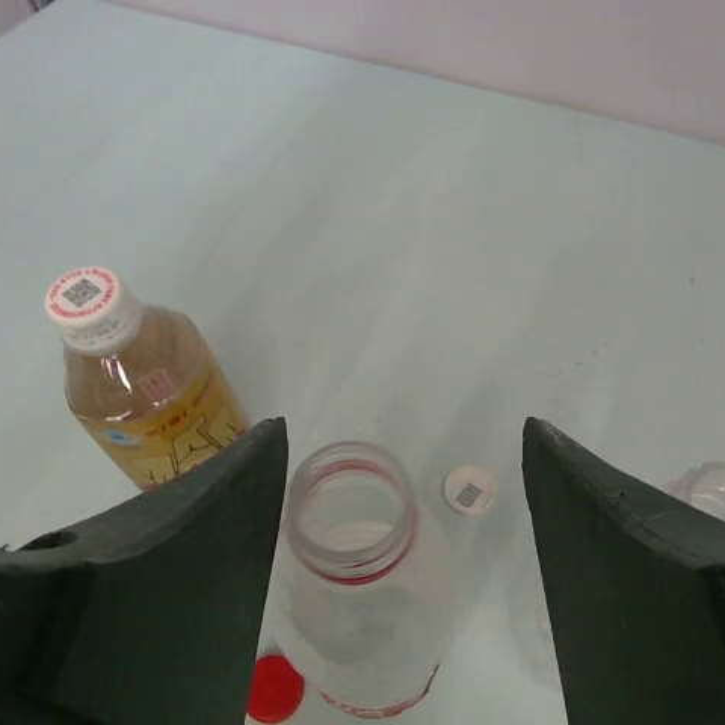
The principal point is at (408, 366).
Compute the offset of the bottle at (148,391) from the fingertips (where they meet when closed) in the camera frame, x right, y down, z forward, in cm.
-10.7, -0.6, 9.6
